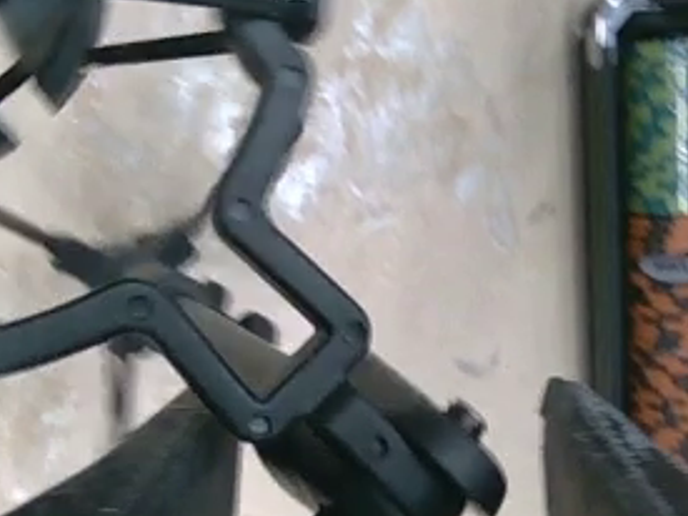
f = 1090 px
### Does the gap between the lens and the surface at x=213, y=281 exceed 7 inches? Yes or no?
Yes

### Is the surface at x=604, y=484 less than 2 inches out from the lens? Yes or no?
No

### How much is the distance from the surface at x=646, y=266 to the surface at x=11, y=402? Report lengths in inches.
My estimate is 10 inches.

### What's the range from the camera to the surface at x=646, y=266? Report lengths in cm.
Around 44 centimetres.

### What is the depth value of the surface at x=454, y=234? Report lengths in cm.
Approximately 45 centimetres.

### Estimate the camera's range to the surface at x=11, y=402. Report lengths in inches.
Looks like 17 inches.

